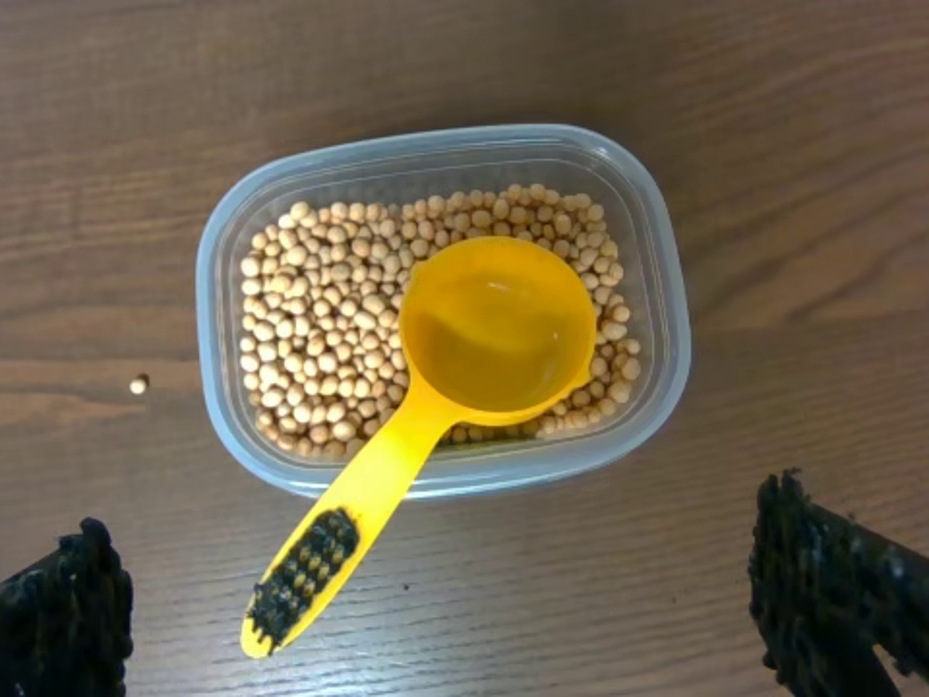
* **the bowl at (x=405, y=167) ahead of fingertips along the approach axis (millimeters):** 156
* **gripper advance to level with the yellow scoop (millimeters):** 132
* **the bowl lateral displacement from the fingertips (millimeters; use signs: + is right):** -5
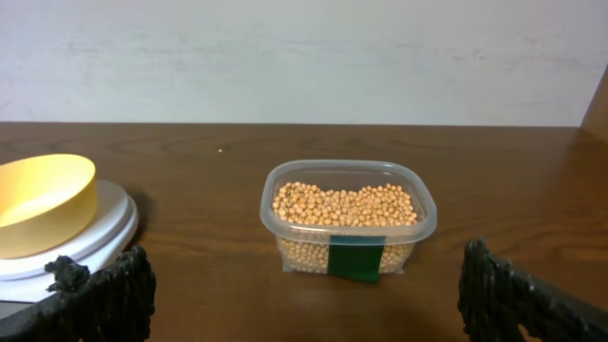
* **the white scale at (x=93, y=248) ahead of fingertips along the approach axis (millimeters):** 151
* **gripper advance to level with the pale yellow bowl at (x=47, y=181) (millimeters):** 216
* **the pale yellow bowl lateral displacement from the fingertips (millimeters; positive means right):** -271
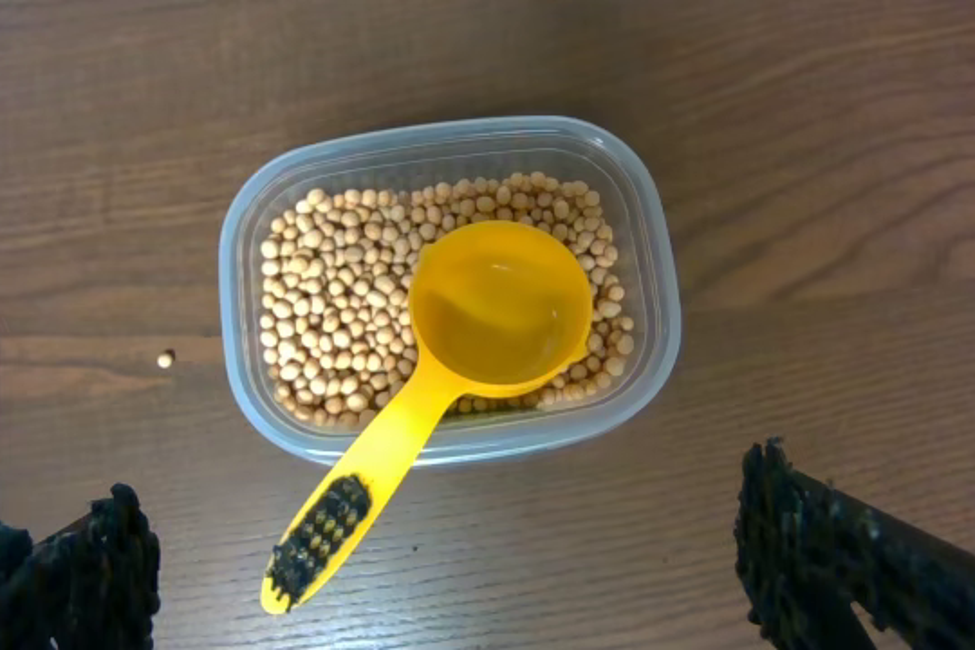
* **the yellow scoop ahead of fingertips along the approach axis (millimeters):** 131
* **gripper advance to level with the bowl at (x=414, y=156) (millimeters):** 155
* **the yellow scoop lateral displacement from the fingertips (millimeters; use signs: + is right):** 26
